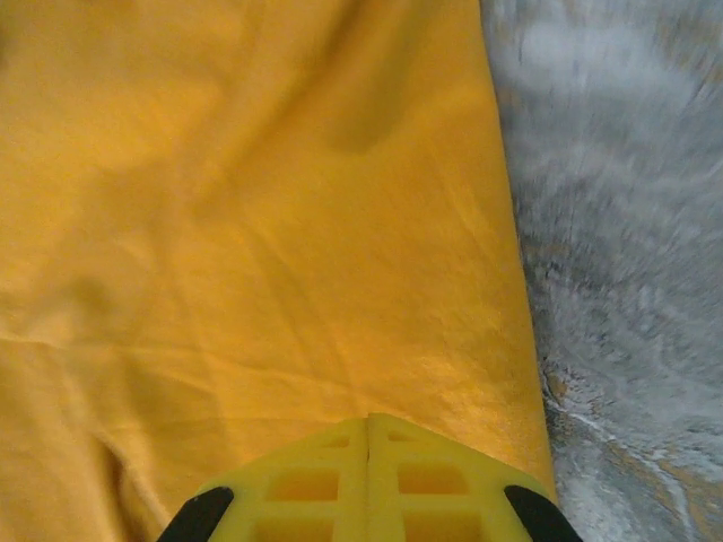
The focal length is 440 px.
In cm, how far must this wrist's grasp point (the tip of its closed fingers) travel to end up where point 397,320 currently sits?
3.6

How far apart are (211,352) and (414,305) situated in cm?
6.9

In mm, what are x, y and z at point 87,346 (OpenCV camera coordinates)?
(-100, 27, 158)

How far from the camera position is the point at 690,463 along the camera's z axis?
0.101 m

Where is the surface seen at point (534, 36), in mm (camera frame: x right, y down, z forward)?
(41, -56, 105)

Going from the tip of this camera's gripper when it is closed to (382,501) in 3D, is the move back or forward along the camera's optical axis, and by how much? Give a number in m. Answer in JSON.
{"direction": "back", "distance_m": 0.033}

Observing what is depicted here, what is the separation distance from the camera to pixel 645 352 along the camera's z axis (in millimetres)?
102

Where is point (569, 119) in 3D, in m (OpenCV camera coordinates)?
(0.049, -0.036, 0.104)

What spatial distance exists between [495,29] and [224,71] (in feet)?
0.257

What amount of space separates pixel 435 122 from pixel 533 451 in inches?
3.40

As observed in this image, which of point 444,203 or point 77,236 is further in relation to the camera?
point 77,236

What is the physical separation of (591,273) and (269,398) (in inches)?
3.79

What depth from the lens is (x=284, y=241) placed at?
0.130 m

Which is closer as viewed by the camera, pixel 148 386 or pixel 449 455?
pixel 449 455

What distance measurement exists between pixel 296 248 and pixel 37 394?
0.133 metres

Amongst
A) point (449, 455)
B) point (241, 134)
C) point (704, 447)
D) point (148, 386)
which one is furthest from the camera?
point (148, 386)

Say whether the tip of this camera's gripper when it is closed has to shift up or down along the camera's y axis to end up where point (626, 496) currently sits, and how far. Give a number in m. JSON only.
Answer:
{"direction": "down", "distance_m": 0.019}

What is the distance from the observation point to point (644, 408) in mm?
103

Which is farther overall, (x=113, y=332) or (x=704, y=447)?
(x=113, y=332)

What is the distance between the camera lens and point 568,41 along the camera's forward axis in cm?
10.2

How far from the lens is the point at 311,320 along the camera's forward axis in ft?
0.423

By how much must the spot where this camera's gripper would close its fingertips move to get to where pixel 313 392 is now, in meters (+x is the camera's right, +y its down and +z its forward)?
(-0.015, 0.000, 0.035)

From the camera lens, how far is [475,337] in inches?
4.41

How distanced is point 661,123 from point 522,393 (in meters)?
0.070

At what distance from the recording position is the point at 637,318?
0.335 ft

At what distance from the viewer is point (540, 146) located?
10.7 centimetres

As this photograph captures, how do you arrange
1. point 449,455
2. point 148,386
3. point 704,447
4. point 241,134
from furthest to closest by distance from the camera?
point 148,386 > point 241,134 > point 704,447 > point 449,455
